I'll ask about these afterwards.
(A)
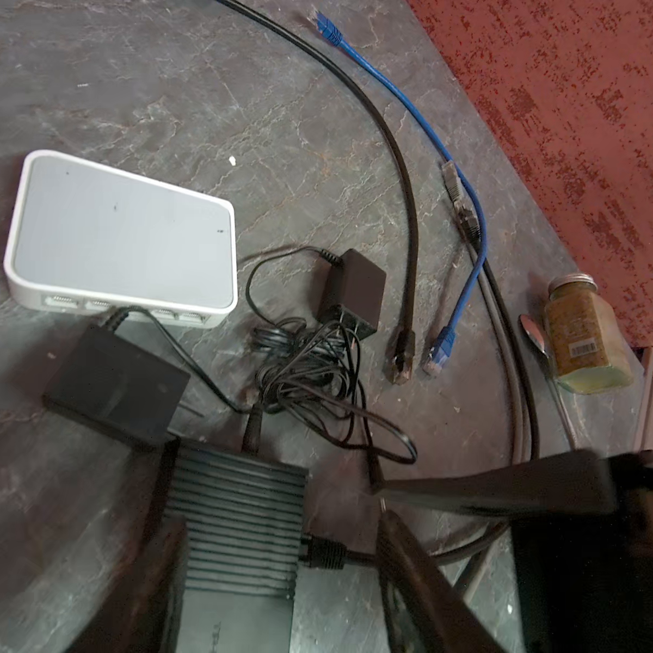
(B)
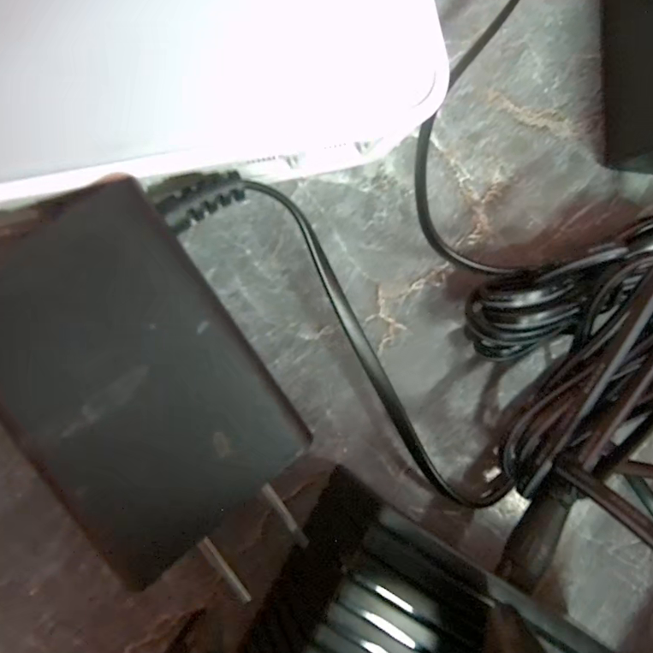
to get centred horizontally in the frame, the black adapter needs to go right.
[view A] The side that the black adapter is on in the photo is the left.
